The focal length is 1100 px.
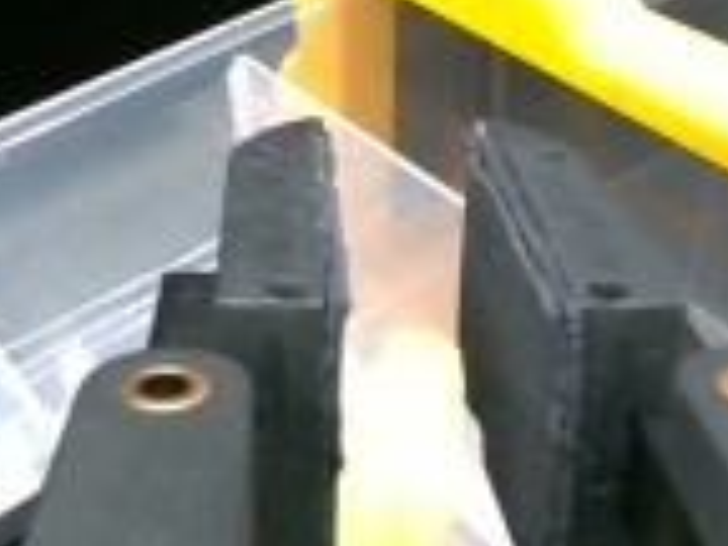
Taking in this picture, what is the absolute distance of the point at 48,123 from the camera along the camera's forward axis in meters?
0.18

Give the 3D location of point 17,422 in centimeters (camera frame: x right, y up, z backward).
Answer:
(-3.7, -1.6, -11.9)

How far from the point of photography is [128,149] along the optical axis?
19.7 centimetres

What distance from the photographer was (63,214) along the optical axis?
19.5cm

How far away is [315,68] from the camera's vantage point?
220 mm

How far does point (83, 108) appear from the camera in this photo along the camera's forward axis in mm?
187

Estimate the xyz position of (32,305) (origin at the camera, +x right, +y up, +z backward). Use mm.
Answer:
(-61, -6, -200)

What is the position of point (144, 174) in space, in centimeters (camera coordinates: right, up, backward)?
(-4.1, 1.9, -20.2)

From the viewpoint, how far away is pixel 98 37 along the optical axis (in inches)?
57.65

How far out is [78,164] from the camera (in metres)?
0.19

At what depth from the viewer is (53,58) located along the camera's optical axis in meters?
1.44

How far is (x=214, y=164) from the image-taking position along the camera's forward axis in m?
0.21

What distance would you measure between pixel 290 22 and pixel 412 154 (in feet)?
0.15
